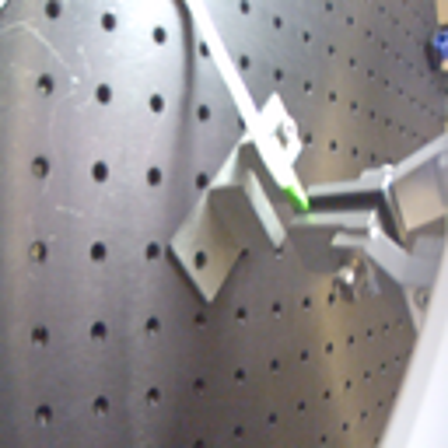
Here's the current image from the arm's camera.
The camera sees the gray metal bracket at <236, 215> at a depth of 166 mm.
